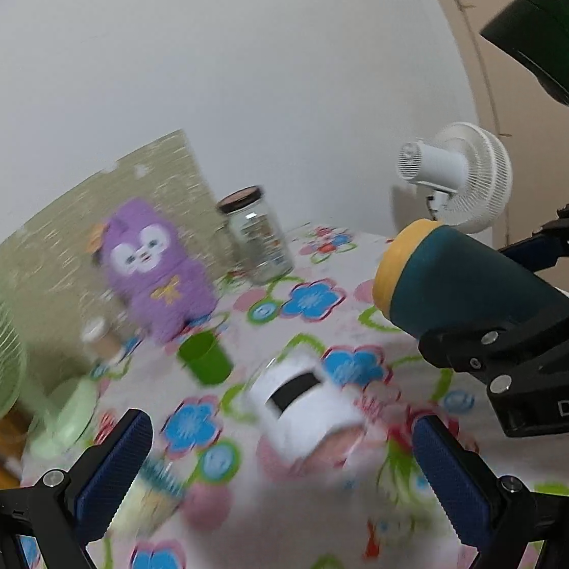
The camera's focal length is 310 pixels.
**Which is wider in real life, the white fan at [465, 165] or the small green cup at [201, 352]?**
The white fan.

**The small green cup at [201, 352] is the goal: which vertical direction on screen gets the white fan at [465, 165] there?**
Down.

**From the camera's view, does the small green cup at [201, 352] sit to the right or to the left of the white fan at [465, 165]?**
Left.

**hey, quick one: if someone slid the small green cup at [201, 352] over to the white fan at [465, 165], would it be getting closer to the camera or farther from it?**
Farther.

